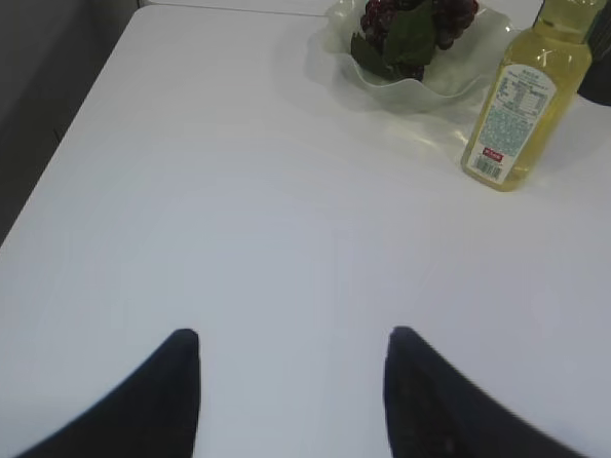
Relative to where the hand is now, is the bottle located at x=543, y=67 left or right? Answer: Should be right.
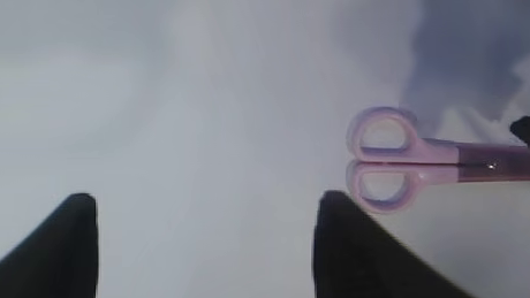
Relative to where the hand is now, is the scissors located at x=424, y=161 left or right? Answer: Should be right.
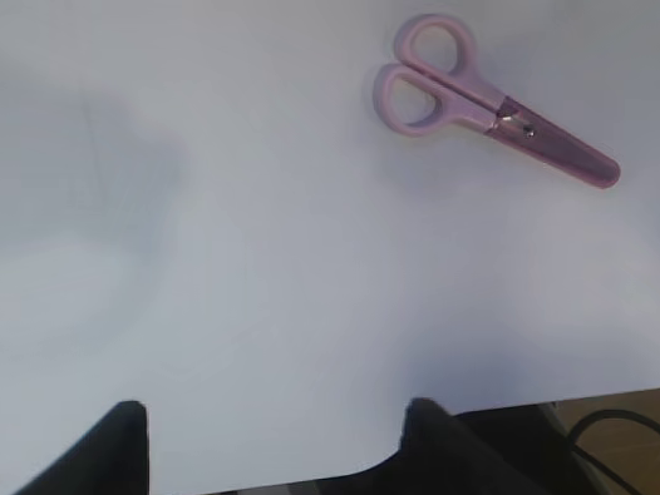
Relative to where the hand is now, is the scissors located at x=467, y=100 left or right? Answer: Should be right.
